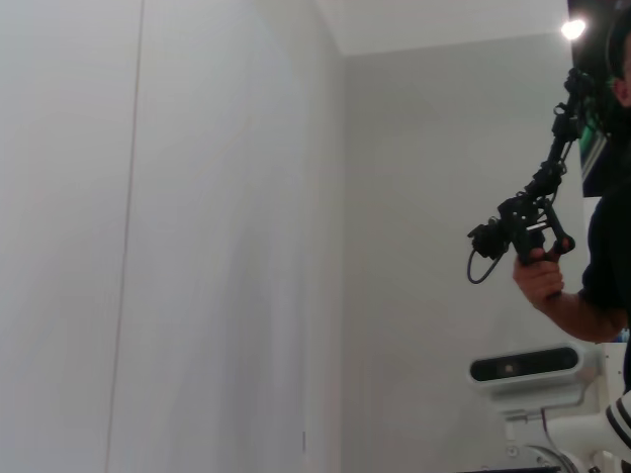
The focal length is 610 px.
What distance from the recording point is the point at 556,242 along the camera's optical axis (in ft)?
3.860

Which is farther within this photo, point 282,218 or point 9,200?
point 282,218

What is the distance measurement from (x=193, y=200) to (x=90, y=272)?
263 mm

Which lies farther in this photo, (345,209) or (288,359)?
(345,209)

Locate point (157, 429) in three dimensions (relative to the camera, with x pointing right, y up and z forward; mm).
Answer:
(-198, -242, 774)

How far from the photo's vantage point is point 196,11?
941mm

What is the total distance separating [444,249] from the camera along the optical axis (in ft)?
5.801

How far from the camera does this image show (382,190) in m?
1.856

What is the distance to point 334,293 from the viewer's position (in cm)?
172.4

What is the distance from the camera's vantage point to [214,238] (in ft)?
3.145

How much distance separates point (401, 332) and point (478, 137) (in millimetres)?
611

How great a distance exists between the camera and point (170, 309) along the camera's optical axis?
0.815m

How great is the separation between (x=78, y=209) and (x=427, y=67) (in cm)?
147.8

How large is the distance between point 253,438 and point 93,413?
1.554 feet

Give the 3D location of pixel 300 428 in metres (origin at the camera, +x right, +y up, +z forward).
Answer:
(-0.032, -0.424, 1.361)

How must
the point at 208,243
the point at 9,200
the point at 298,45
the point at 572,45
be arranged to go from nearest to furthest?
the point at 9,200, the point at 208,243, the point at 298,45, the point at 572,45

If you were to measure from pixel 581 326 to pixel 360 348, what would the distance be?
705mm

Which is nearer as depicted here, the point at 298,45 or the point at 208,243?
the point at 208,243

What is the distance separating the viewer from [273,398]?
1193 mm

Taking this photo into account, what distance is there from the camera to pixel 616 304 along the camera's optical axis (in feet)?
3.911

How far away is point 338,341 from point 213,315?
33.36 inches

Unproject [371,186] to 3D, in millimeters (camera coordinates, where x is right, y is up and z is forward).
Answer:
(170, 152, 1868)

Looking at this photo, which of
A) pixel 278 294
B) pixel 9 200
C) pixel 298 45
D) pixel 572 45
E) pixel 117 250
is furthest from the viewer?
pixel 572 45
